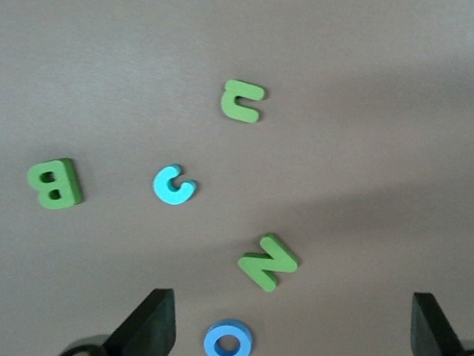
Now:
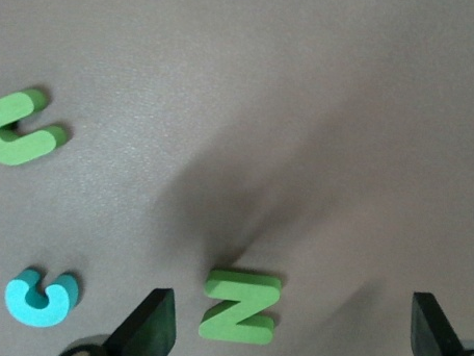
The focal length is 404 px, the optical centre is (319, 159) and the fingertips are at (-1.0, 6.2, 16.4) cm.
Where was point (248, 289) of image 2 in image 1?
[282, 254]
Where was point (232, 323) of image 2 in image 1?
[259, 267]
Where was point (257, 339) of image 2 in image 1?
[264, 286]
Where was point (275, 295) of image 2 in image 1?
[294, 267]
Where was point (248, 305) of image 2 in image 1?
[276, 264]
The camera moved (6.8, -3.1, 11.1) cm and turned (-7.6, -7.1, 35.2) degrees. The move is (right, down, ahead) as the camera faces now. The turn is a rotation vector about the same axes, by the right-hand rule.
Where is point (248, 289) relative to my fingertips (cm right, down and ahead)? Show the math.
Same point in image 1: (282, 254)
Lens distortion: small
Corrected for the turn = (282, 254) rotated by (7.6, 7.1, -35.2) degrees = (374, 191)
Disparity in x = 374 − 248 = 126 px
Pixels from centre = 374 − 319 = 55 px
Depth = (focal length × move right − pixels from centre × move ahead) ÷ disparity = (404 × 6.8 − 55 × 11.1) ÷ 126 = (2747.2 − 610.5) ÷ 126 = 2136.7 ÷ 126 = 17.0 cm
Right of the camera = (x − centre x) × depth ÷ focal length = (248 − 319) × 17.0 ÷ 404 = -3.0 cm
Down from the camera = (y − centre y) × depth ÷ focal length = (289 − 159) × 17.0 ÷ 404 = 5.5 cm
From the fingertips = (right, down, depth) − fingertips = (-3.0, 5.5, 17.0) − (-1.0, 6.2, 16.4) = (-2.0, -0.7, 0.6) cm
Between the fingers? maybe
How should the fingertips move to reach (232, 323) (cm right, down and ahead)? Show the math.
Same point in image 1: (259, 267)
Lens distortion: small
Corrected for the turn = (259, 267) rotated by (7.6, 7.1, -35.2) degrees = (363, 214)
Disparity in x = 363 − 232 = 131 px
Pixels from centre = 363 − 319 = 44 px
Depth = (focal length × move right − pixels from centre × move ahead) ÷ disparity = (404 × 6.8 − 44 × 11.1) ÷ 131 = (2747.2 − 488.4) ÷ 131 = 2258.8 ÷ 131 = 17.2 cm
Right of the camera = (x − centre x) × depth ÷ focal length = (232 − 319) × 17.2 ÷ 404 = -3.7 cm
Down from the camera = (y − centre y) × depth ÷ focal length = (323 − 159) × 17.2 ÷ 404 = 7.0 cm
From the fingertips = (right, down, depth) − fingertips = (-3.7, 7.0, 17.2) − (-1.0, 6.2, 16.4) = (-2.7, 0.8, 0.8) cm
Between the fingers? maybe
